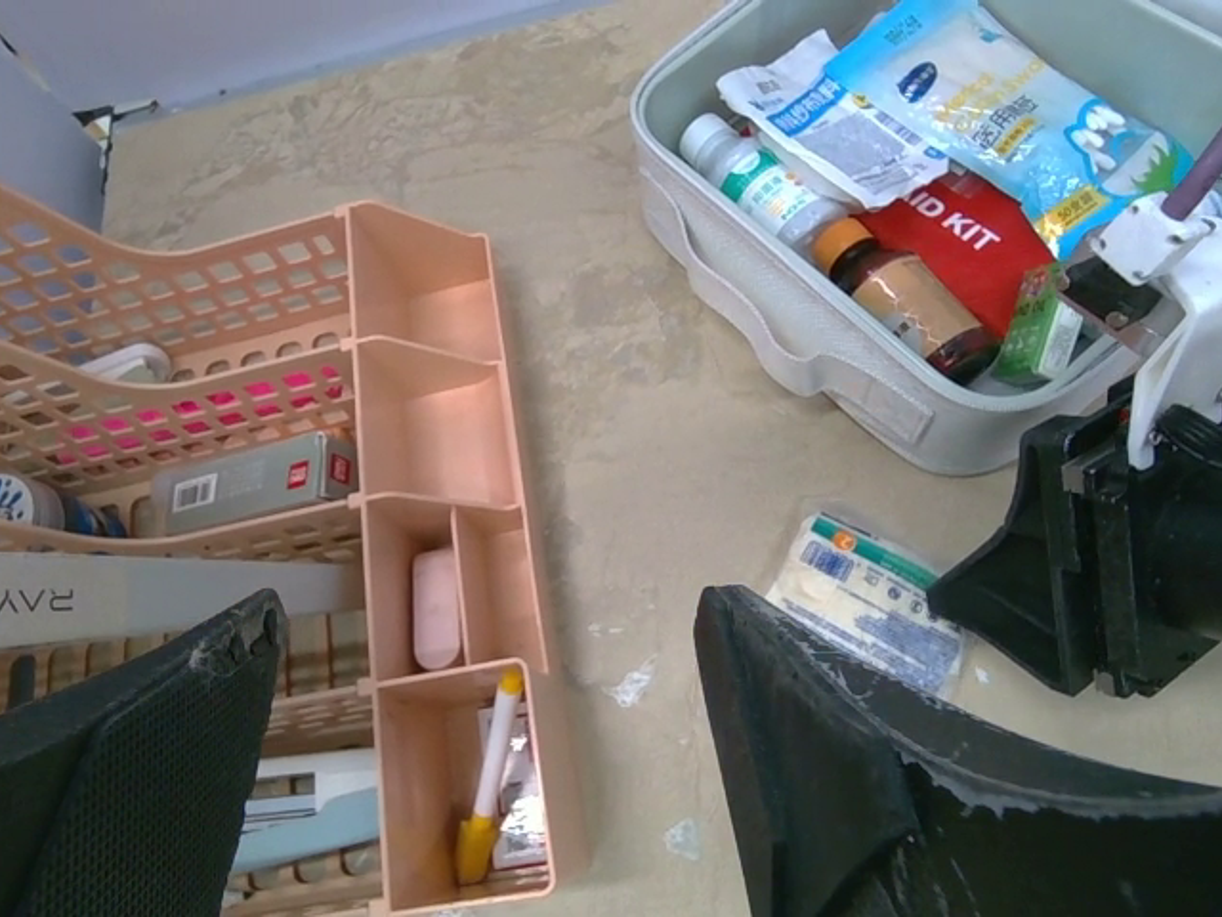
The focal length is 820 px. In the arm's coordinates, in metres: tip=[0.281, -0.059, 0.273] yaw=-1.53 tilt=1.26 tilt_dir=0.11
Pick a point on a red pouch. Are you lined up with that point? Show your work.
Red pouch: pixel (955, 220)
Where the gripper would land if it went straight down: (644, 745)
Offset right in the image ≈ 0.175 m
Offset up in the image ≈ 0.250 m
Image right, in the arm's axes = (cos(yaw), sin(yaw)) = (cos(-1.53), sin(-1.53)) = (0.041, -0.999)
Image up, in the arm's axes = (-sin(yaw), cos(yaw)) = (0.999, 0.041)
Move = offset right * image right + offset up * image up = 0.175 * (0.041, -0.999) + 0.250 * (0.999, 0.041) = (0.257, -0.165) m
Goal = tip + move = (0.281, -0.059) + (0.257, -0.165) = (0.538, -0.224) m
Distance to move = sqrt(0.257^2 + (-0.165)^2) = 0.305 m
Lined up (within 0.02 m)? 0.305 >= 0.02, so no
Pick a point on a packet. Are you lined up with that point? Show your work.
Packet: pixel (831, 134)
Where the gripper would land if it went straight down: (644, 745)
Offset right in the image ≈ 0.116 m
Offset up in the image ≈ 0.291 m
Image right, in the arm's axes = (cos(yaw), sin(yaw)) = (cos(-1.53), sin(-1.53)) = (0.041, -0.999)
Image up, in the arm's axes = (-sin(yaw), cos(yaw)) = (0.999, 0.041)
Move = offset right * image right + offset up * image up = 0.116 * (0.041, -0.999) + 0.291 * (0.999, 0.041) = (0.295, -0.104) m
Goal = tip + move = (0.281, -0.059) + (0.295, -0.104) = (0.576, -0.163) m
Distance to move = sqrt(0.295^2 + (-0.104)^2) = 0.313 m
Lined up (within 0.02 m)? 0.313 >= 0.02, so no
